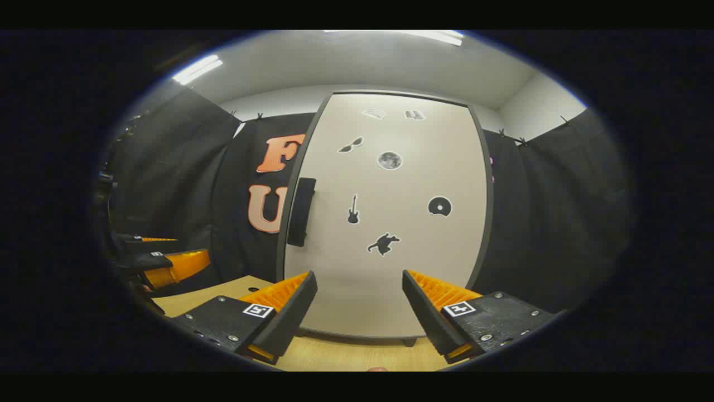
(1) I want to know how far the spot at (363, 206) is from the camera. Answer in inches.
Solution: Depth: 12.1 inches.
(2) Depth estimate for the spot at (355, 131), please. Answer in inches.
Solution: Maybe 13.5 inches.
(3) Need depth of the spot at (307, 143) from the camera. Answer in inches.
Solution: About 13.6 inches.
(4) Need the closer of the spot at (416, 293) and the spot at (440, 308) to the camera.
Solution: The spot at (440, 308) is closest.
(5) For this image, determine the depth of the spot at (442, 324). Answer in inches.
Solution: The depth is 2.4 inches.
